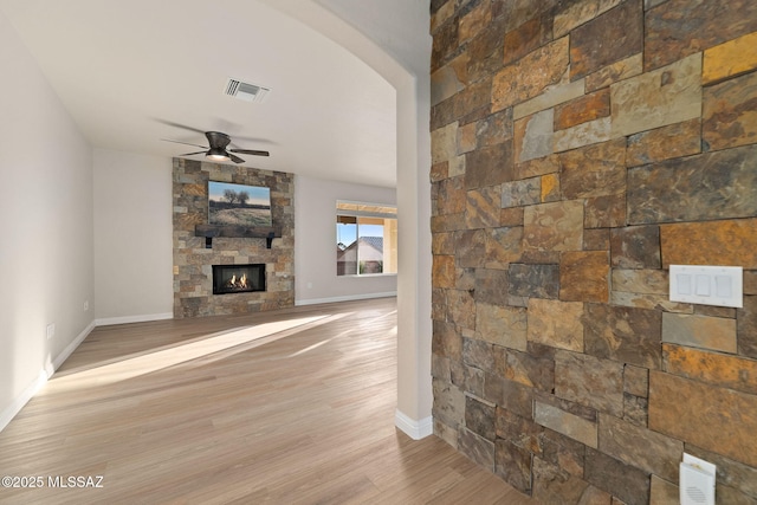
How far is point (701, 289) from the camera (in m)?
0.910
